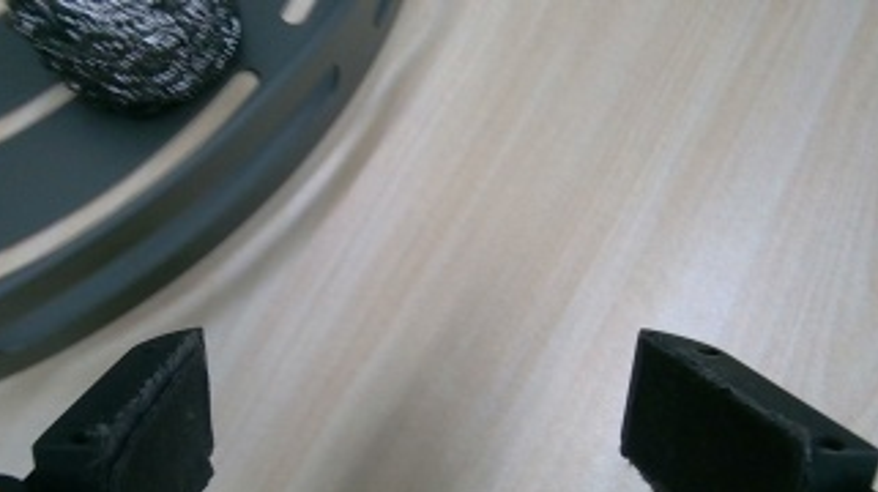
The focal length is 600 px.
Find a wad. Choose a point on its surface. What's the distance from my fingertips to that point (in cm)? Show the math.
Where the fingertips would meet: pixel (417, 367), depth ≈ 11.4 cm
Wad: pixel (129, 39), depth ≈ 14.8 cm
Forward = object depth - fingertip depth = 14.8 - 11.4 = 3.4 cm
Right of the fingertips ≈ -6.9 cm
Down from the fingertips ≈ -8.0 cm
Straight-line distance = √(forward² + right² + down²) = √(3.4² + (-6.9)² + (-8.0)²) = 11.1 cm
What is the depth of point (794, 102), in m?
0.189
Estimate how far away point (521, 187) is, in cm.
17.7
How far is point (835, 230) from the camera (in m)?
0.178
